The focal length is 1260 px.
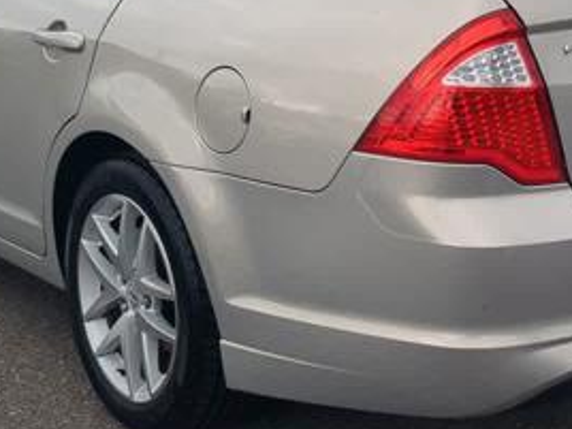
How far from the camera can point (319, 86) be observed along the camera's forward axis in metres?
2.61

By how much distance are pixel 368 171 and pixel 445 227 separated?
19cm

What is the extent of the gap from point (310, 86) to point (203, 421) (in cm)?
99

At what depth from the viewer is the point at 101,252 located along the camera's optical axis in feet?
11.1

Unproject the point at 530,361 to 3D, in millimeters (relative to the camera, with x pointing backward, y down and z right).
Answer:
(-2529, 293, 487)

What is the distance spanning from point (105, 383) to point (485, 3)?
60.6 inches

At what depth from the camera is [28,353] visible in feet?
12.9

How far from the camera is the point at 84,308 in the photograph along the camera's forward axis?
347 centimetres

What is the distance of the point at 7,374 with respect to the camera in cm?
379

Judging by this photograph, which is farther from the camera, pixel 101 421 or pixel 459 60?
pixel 101 421

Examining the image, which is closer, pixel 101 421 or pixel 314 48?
pixel 314 48

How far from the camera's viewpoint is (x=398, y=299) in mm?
2553

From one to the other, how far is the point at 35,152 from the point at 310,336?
1.20 metres

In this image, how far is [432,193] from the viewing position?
2.48 metres

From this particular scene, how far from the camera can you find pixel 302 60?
2.65 metres

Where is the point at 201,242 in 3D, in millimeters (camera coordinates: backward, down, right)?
(-2886, 61, -190)

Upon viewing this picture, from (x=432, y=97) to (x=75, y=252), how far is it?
1345mm

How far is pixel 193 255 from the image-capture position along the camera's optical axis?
2974 mm

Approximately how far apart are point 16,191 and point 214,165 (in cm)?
108

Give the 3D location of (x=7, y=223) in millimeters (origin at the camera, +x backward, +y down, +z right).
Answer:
(-3807, 23, -825)
